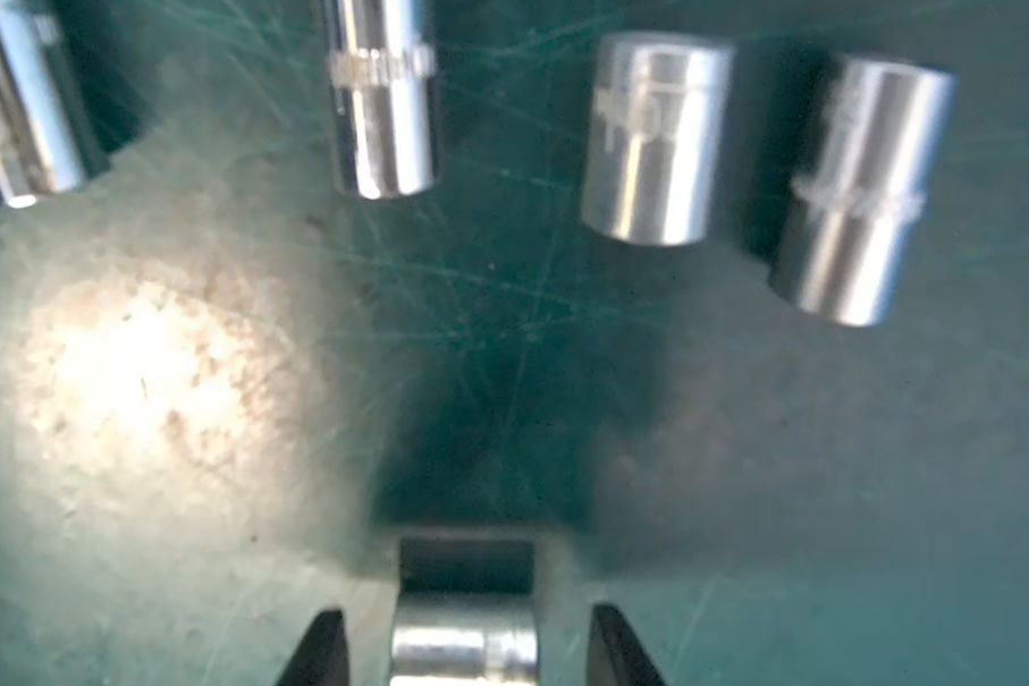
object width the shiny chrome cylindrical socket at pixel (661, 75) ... 1.3 cm
